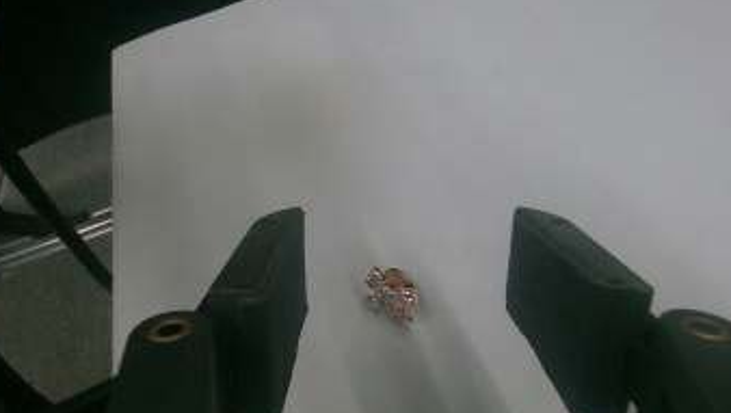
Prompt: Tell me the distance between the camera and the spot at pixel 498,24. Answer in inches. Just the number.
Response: 8.7

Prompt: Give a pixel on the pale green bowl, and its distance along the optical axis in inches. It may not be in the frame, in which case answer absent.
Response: absent

